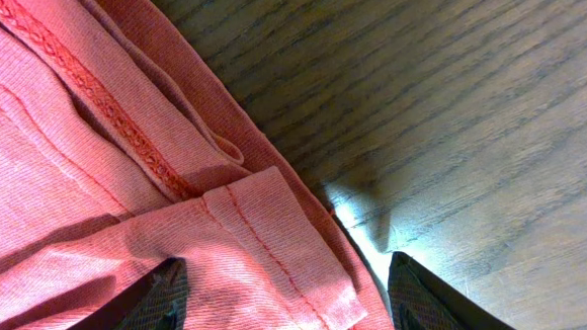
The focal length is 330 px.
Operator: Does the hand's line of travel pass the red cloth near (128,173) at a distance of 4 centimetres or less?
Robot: No
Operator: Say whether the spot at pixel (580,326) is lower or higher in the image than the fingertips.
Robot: In the image, the spot at pixel (580,326) appears lower than the fingertips.
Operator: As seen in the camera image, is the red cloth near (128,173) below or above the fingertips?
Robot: The red cloth near (128,173) appears above the fingertips in the camera image.
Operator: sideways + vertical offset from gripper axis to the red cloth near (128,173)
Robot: Shift 42 millimetres to the left and 32 millimetres up.
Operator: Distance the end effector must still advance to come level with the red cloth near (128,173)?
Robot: About 6 millimetres along the axis.
